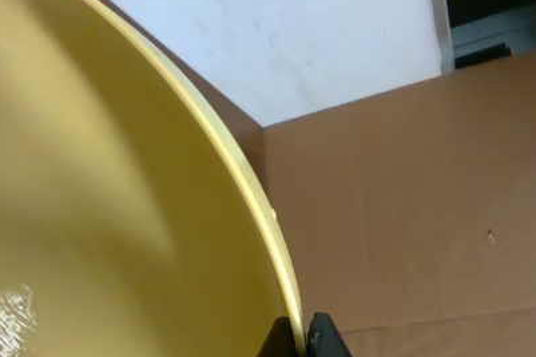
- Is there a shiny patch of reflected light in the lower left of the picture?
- Yes, there is a bright glare in the lower left.
- How far ahead of the fingertips, along the approach axis, is the pale yellow plate at 42,219? I need it in centimeters.
- 5 cm
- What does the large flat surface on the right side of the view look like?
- It is a plain brown surface with a small mark on it and a faint line or crease near the bottom.
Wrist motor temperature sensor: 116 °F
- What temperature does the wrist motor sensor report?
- The wrist motor sensor reports 116 °F.
- what sideways move puts the gripper in line with the pale yellow plate at 42,219? I need it in centimeters.
- left 8 cm
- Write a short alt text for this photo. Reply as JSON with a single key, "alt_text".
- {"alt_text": "Close-up of a curved yellow dish at the tip of a dark gripper, with a plain brown surface and a white area behind it."}
